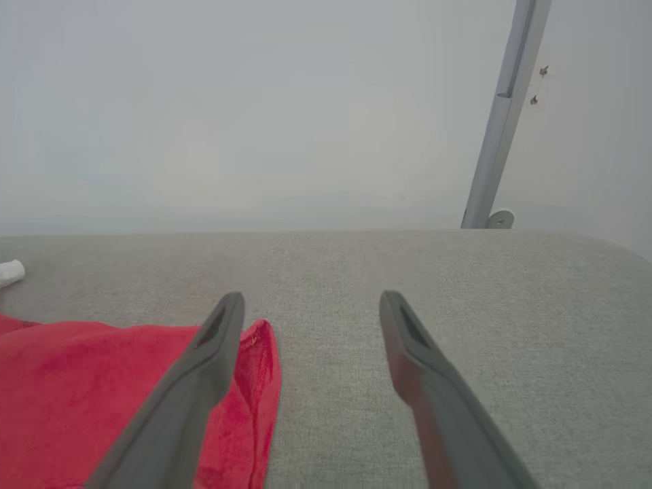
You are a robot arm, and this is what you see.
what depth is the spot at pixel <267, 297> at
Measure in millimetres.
About 293 mm.
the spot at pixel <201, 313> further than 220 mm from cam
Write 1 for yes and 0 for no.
1
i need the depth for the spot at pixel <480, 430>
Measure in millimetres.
That's 66 mm.
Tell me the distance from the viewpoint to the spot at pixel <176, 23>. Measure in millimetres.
389 mm, roughly.
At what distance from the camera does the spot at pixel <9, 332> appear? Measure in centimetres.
Approximately 24.2 cm.
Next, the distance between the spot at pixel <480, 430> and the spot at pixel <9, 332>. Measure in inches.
Estimated: 13.1 in.
